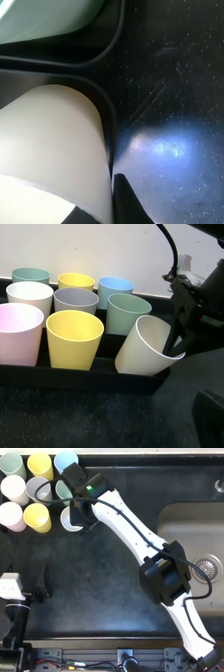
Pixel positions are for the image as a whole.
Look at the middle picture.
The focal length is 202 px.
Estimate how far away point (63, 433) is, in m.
0.23
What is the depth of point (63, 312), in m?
0.29
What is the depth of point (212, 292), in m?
0.20
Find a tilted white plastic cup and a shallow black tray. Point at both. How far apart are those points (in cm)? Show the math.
Tilted white plastic cup: at (144, 348), depth ≈ 25.5 cm
Shallow black tray: at (72, 378), depth ≈ 26.9 cm
Difference across the image ≈ 10.1 cm
Depth difference = 26.9 − 25.5 = 1.4 cm
Distance = √(difference across the image² + depth difference²) = √(10.1² + 1.4²) = 10.2 cm
